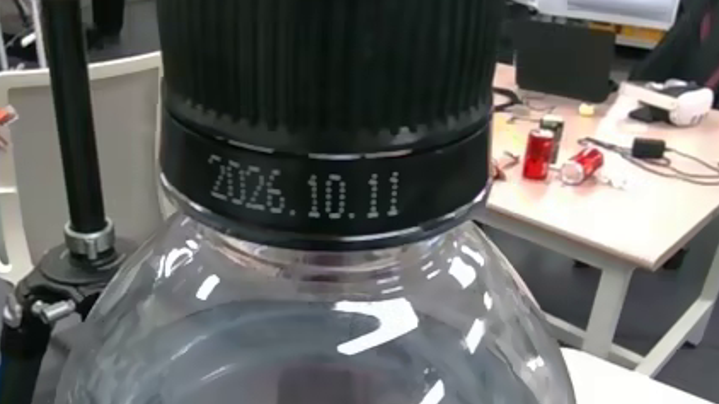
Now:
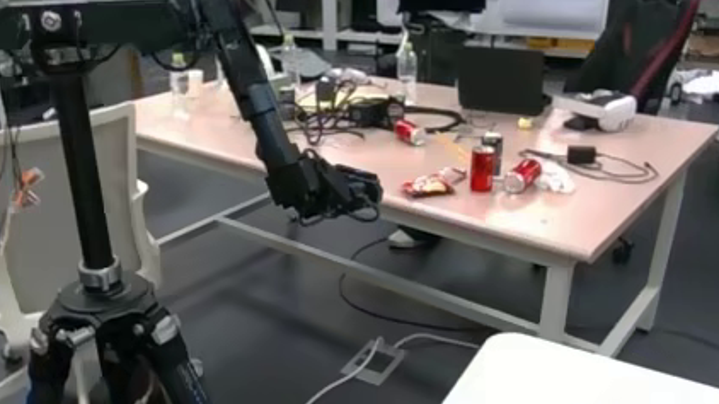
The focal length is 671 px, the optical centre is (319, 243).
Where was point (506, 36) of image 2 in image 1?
[569, 18]
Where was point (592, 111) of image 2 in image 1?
[662, 102]
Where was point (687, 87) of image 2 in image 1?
out of view
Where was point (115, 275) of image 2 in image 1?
[106, 242]
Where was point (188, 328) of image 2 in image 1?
hidden
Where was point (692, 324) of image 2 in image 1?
out of view
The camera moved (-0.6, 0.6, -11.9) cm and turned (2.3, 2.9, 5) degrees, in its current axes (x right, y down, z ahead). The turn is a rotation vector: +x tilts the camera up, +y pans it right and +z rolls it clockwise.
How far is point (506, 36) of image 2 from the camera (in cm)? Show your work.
In image 1: (569, 18)
Lens distortion: small
Without the rotation = (569, 18) rotated by (-2.3, -2.9, -5) degrees = (509, 32)
Disparity in y = 32 − 36 = -4 px, too small to triangulate
Depth ≈ 593.0 cm
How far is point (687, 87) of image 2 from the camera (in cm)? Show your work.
In image 1: out of view, so can't triangulate
Depth ≈ 492.3 cm
